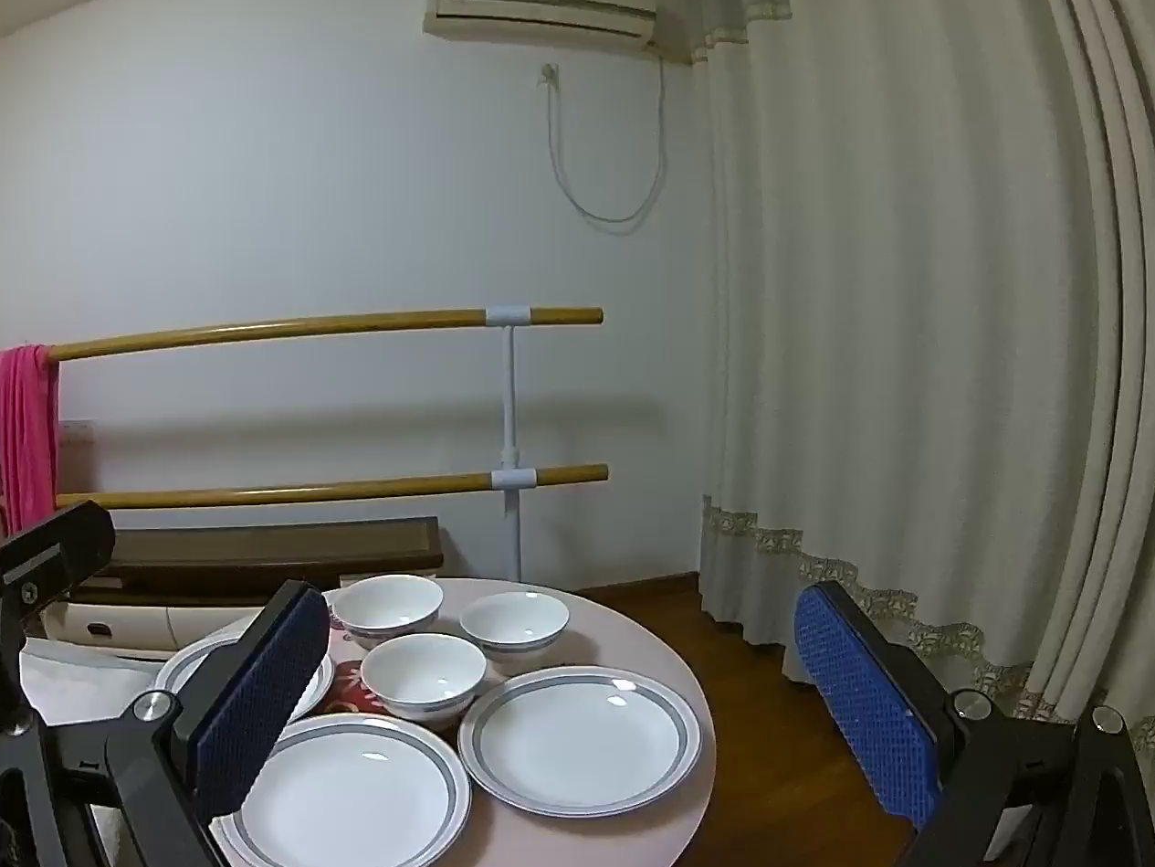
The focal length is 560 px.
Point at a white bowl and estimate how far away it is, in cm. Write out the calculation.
Pixel: (506, 622)
Opposite edges: (460, 623), (567, 623)
Apparent size = 567 - 460 = 107 px
Physical size: about 11.6 cm
Distance = focal length * physical size / apparent size = 560 * 11.6 / 107 = 60.7 cm
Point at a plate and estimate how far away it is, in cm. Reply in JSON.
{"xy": [567, 742], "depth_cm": 45.6}
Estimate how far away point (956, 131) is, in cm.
80.8
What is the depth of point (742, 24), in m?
1.517
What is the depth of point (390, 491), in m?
1.483
